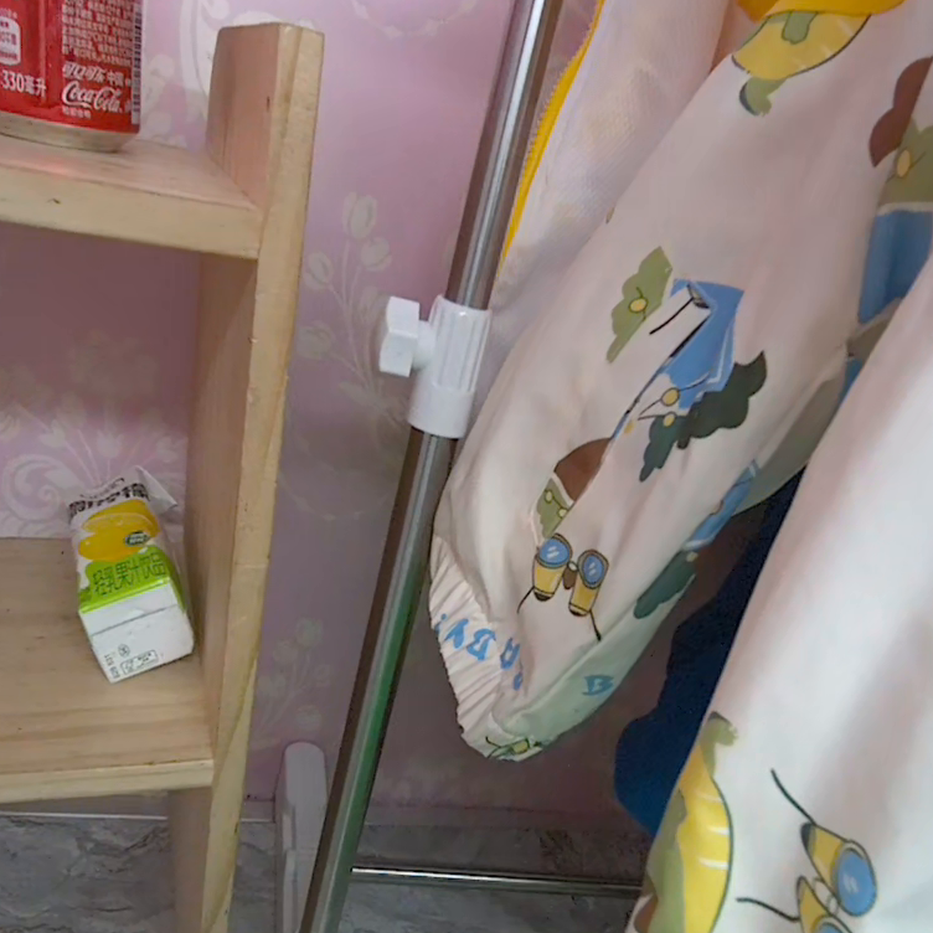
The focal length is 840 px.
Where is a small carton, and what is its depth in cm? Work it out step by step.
Location: (135, 622)
Edges: (78, 583), (175, 568)
Span in pixels = √((175 − 78)² + (583 − 568)²) = 98 px
Physical span ≈ 4.5 cm
Distance from the camera = focal length × physical span ÷ span in pixels = 840 × 4.5 ÷ 98 = 38.6 cm
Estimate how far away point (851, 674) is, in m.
0.218
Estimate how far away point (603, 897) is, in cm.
67.1
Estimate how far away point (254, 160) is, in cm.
28.2
